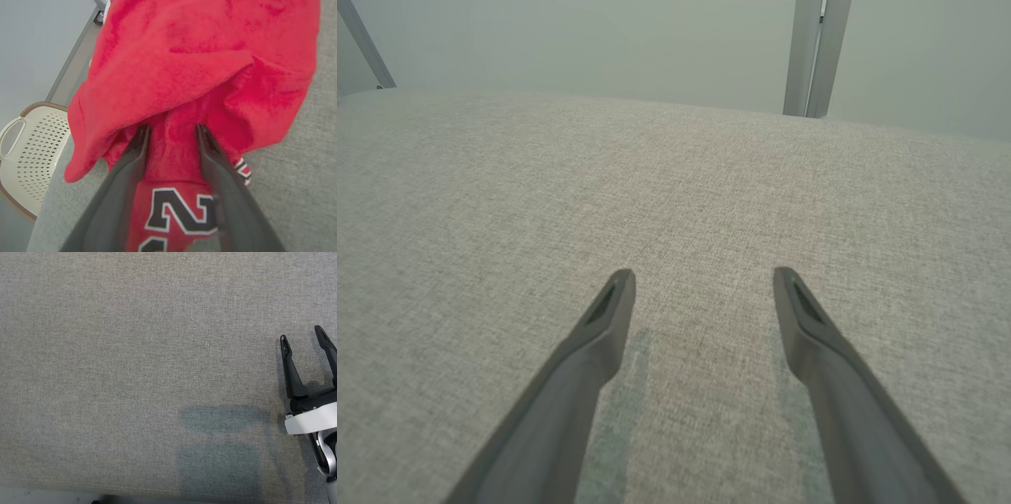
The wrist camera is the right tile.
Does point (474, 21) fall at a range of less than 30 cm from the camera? No
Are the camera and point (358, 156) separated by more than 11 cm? Yes
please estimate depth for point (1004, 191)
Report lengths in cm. 17.0 cm
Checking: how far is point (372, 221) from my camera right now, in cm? 18.7 cm
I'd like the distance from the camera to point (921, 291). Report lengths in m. 0.126 m
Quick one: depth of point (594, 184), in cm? 19.5 cm
